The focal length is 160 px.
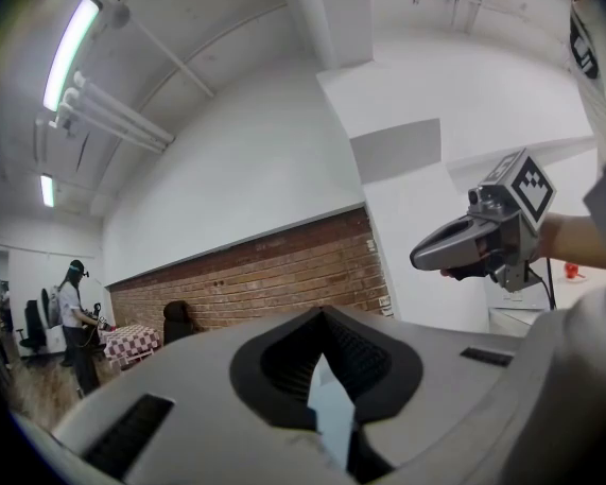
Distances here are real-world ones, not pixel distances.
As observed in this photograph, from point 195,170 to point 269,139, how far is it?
0.673m

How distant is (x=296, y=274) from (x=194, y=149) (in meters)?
1.340

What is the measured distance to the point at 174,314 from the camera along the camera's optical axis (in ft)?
3.571

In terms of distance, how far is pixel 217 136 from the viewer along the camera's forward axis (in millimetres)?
1026

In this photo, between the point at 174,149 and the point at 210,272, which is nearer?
the point at 210,272

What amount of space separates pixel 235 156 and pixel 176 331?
1432 millimetres

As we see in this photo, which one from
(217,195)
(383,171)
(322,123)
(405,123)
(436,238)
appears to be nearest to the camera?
(436,238)

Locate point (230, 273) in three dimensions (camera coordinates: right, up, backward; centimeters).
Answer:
(-49.8, -21.7, -106.0)

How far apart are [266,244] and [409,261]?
77.0 cm

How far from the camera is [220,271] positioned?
1.091 metres

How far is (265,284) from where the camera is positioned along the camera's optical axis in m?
0.971

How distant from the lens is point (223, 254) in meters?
1.090

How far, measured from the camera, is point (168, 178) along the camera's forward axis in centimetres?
120.4

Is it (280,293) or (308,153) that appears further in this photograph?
(280,293)

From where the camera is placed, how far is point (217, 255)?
3.637 feet

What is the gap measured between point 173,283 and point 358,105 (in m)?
1.893

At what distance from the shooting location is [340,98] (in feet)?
1.714

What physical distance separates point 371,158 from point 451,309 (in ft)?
2.335

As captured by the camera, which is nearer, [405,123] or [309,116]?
[405,123]

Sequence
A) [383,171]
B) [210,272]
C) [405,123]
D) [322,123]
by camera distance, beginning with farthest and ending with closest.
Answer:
[210,272] → [322,123] → [383,171] → [405,123]

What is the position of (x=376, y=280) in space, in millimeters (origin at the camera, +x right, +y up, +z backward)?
(376, -203, -776)

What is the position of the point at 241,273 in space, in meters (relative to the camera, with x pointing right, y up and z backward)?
(-0.408, -0.207, -1.032)

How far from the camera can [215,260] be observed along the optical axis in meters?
1.109
